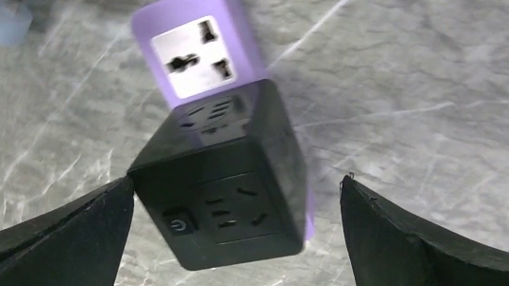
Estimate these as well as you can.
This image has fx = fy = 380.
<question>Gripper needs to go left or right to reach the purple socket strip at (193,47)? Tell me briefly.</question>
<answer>Confirmed: left.</answer>
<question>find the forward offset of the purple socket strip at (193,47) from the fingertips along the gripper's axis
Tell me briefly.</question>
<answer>Roughly 2.7 inches ahead of the tips.</answer>
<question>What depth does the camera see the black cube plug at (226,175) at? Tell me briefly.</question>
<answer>Its depth is about 5.5 inches.</answer>
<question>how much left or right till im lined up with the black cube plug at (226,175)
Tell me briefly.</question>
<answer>Probably 0.1 inches to the left.</answer>
